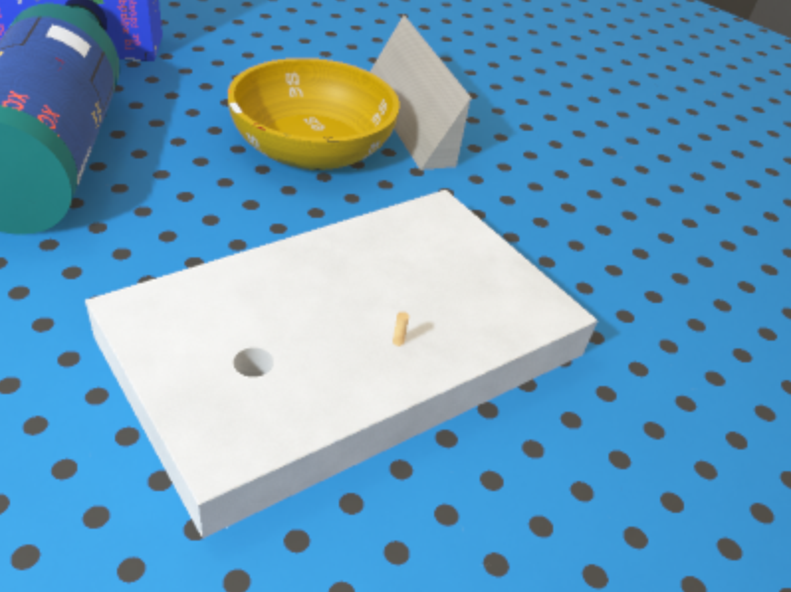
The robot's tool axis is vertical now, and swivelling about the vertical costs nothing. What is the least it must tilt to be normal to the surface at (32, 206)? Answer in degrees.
90 deg.

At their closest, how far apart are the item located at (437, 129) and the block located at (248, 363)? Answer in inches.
2.3in.

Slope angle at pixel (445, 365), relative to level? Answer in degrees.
0 deg.

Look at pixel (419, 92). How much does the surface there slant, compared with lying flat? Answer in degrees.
63 deg.

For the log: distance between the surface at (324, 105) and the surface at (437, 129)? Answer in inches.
3.5in.

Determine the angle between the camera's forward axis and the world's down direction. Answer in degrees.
49 deg.

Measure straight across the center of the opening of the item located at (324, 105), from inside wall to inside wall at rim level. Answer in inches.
3.9in.

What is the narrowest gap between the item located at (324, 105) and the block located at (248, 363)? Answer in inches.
2.2in.

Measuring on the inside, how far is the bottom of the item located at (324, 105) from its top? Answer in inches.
1.2in.

